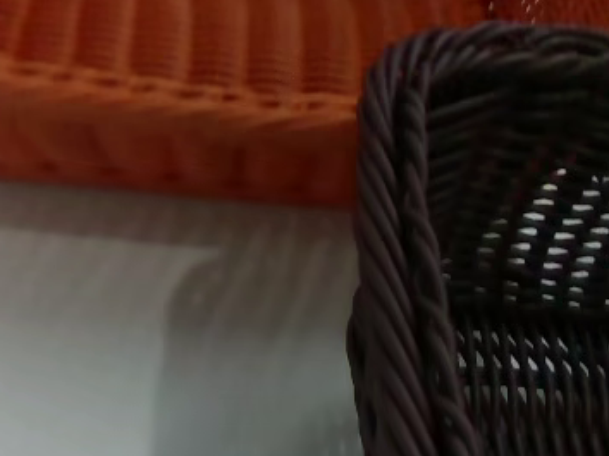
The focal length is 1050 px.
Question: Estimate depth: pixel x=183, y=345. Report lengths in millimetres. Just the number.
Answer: 397

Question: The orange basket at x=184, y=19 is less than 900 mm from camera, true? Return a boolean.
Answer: True

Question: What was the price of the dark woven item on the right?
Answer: Can't tell from the photo.

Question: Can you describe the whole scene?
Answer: A dark brown woven basket fills the right side of the view, with light showing through gaps in its weave. An orange ribbed, woven-looking item runs across the top left. Below it is a plain pale surface with soft shadows.

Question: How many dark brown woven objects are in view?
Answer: There is one dark brown woven object.

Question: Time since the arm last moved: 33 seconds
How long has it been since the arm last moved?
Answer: 33 seconds.

